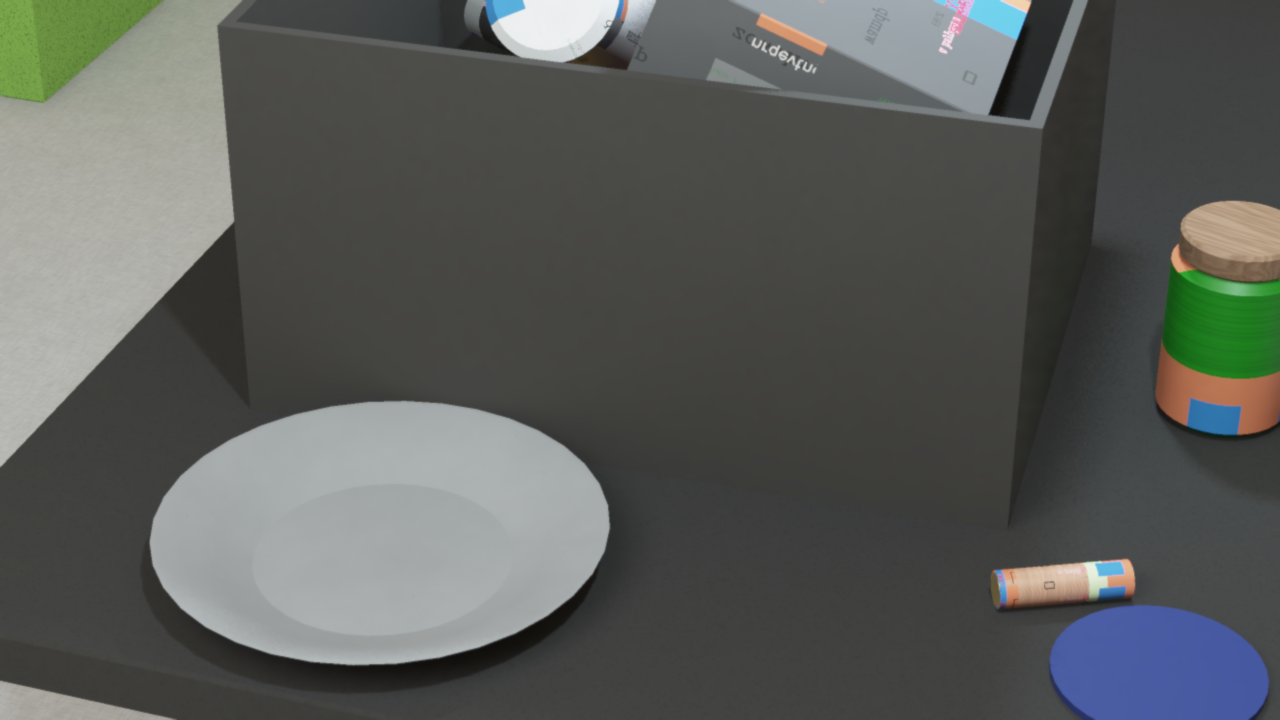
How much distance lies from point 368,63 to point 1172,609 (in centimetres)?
46.0

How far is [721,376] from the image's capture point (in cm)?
133.9

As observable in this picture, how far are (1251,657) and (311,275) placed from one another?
497 millimetres

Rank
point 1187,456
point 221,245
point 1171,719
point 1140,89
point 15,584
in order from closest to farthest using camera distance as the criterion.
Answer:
point 1171,719, point 15,584, point 1187,456, point 221,245, point 1140,89

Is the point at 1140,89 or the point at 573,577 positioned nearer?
the point at 573,577

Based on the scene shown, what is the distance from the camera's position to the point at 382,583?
4.243ft

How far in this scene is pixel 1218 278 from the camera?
4.474ft

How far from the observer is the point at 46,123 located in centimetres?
315.0

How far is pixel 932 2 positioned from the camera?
1327mm

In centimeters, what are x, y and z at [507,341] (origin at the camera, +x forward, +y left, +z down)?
(136.3, 6.6, -0.9)

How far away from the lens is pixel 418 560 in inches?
51.55

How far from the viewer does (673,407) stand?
4.448ft

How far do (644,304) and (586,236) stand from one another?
44mm

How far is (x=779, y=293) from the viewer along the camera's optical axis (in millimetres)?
1305

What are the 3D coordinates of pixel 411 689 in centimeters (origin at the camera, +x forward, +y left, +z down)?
(123.1, 10.3, 14.9)

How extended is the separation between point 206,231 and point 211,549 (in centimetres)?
166.3

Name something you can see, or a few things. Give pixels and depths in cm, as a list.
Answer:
- battery (1062, 584): 127.6 cm
- jar (1223, 322): 136.9 cm

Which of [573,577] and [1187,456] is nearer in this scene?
[573,577]
